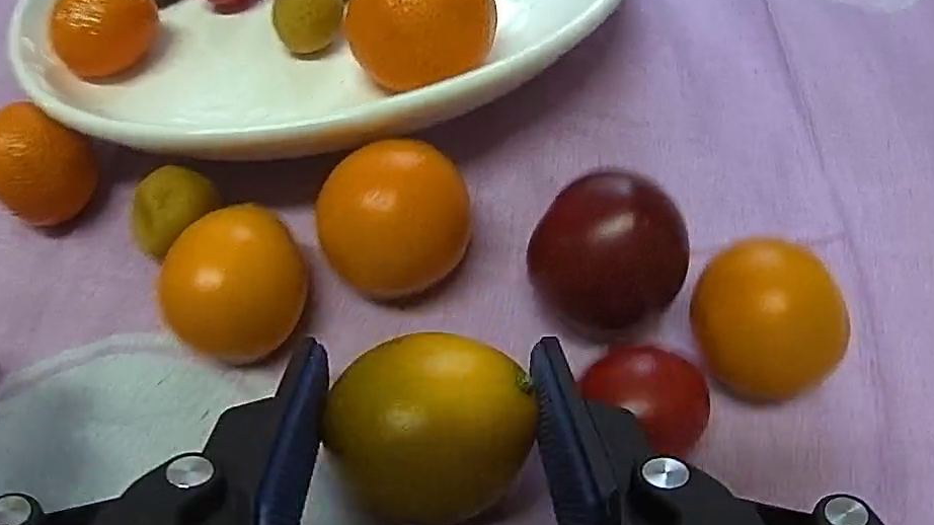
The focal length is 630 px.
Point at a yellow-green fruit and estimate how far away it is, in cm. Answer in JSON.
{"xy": [426, 424], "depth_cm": 10.5}
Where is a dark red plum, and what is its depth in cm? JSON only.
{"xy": [610, 248], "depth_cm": 12.8}
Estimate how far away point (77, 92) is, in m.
0.197
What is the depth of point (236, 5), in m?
0.238
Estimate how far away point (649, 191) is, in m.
0.135
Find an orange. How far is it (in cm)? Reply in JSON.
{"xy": [769, 317], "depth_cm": 11.5}
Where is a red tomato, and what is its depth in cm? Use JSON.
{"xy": [648, 399], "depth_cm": 11.4}
